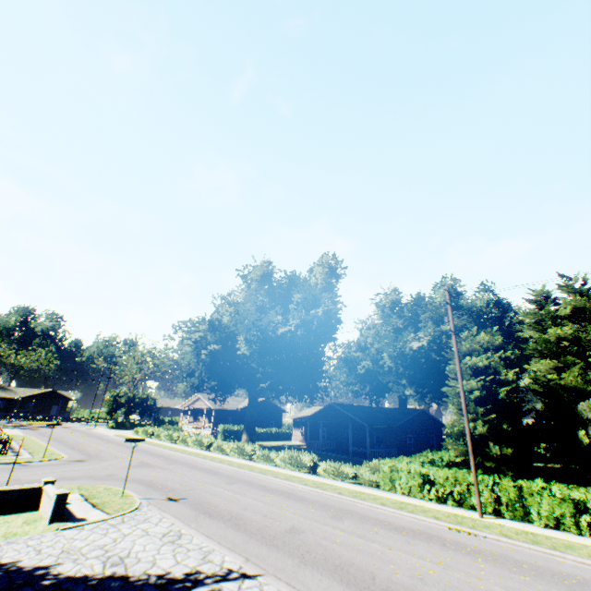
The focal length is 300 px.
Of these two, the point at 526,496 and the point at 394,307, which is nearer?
the point at 526,496

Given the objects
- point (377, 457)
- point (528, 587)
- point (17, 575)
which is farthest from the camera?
point (377, 457)

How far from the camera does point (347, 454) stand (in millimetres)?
35031

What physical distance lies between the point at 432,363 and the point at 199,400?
37955mm

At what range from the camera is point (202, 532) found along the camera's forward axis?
10594 mm

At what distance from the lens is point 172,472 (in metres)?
20.3

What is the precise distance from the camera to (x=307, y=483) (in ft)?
62.1

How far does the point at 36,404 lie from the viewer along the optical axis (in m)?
70.9

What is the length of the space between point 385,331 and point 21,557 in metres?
50.0

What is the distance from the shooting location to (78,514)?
1138cm

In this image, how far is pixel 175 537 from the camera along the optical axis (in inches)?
392

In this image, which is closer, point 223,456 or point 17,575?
point 17,575

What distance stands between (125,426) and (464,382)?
57.2m

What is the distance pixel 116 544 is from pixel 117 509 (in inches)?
140

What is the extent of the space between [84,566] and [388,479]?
15775 millimetres

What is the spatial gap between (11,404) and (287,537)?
88053 mm

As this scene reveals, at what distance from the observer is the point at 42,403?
71750 mm

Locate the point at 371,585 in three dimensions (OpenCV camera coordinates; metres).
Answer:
(2.02, 7.69, 7.83)

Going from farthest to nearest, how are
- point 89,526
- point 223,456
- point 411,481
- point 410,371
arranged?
point 410,371 > point 223,456 > point 411,481 > point 89,526

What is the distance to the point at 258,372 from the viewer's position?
3362 cm

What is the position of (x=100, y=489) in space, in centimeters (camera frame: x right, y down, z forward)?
(-980, 975, 1483)

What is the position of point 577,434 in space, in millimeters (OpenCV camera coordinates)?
(32579, 16049, 34125)

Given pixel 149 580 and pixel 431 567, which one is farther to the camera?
pixel 431 567
